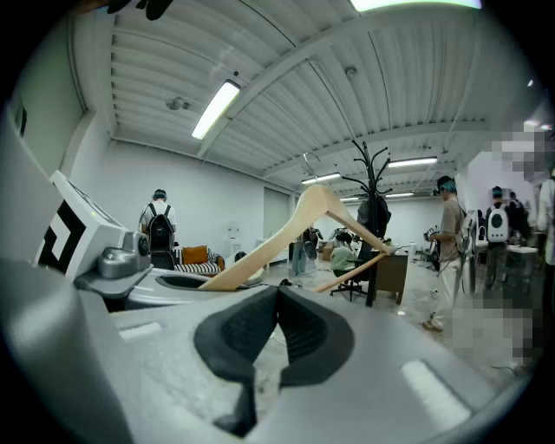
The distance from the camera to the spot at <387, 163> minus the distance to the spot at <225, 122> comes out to -4 feet.
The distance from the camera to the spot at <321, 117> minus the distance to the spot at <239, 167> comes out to -5 feet.
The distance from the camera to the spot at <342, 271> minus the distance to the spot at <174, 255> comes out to -1 foot.
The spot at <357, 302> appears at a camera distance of 6 feet.
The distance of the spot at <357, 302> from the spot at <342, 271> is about 2 feet.
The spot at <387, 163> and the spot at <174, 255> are 11 feet apart.
